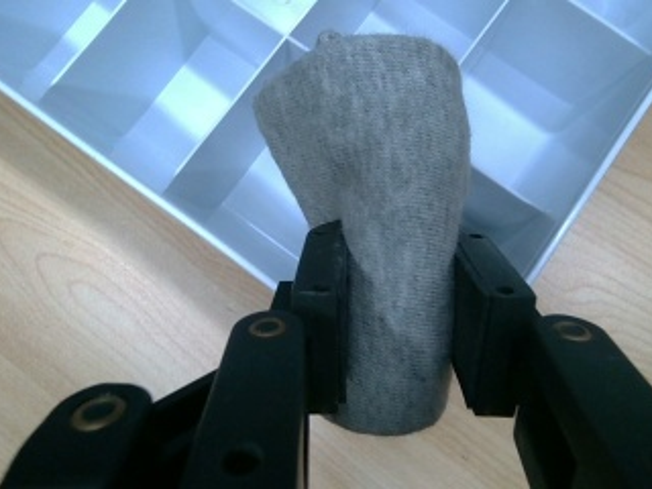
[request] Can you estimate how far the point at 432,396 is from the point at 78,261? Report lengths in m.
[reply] 0.203 metres
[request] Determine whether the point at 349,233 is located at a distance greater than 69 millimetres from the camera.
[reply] yes
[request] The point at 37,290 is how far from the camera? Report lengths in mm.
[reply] 229 millimetres
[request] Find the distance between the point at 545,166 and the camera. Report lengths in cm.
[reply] 20.8 centimetres
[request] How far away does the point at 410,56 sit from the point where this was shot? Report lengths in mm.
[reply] 81 millimetres
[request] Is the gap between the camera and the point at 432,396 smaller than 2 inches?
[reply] no
